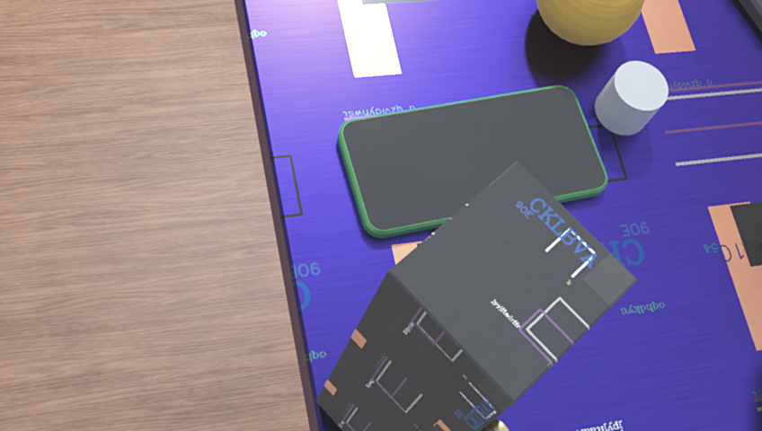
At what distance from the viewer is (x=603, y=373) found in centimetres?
57.2

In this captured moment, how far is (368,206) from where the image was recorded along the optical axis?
57.6 cm

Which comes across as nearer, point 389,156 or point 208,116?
point 389,156

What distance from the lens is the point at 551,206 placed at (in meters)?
0.392

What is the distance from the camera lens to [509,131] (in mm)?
612

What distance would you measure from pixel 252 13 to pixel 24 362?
2.657 ft

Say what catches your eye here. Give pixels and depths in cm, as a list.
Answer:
- cylinder (631, 98): 61.1 cm

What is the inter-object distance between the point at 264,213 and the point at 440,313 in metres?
1.074

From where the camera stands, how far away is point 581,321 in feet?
1.231

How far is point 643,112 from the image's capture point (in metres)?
0.612

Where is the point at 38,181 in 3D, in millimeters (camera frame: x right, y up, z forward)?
(-444, 44, 1382)

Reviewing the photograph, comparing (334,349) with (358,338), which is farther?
(334,349)

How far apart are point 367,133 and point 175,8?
3.301 feet

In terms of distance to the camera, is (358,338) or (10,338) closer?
(358,338)

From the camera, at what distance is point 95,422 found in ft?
4.181

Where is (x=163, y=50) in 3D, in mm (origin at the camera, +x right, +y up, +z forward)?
(-305, 231, 1494)

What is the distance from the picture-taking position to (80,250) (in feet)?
4.449

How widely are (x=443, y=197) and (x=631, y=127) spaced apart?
12.7 centimetres
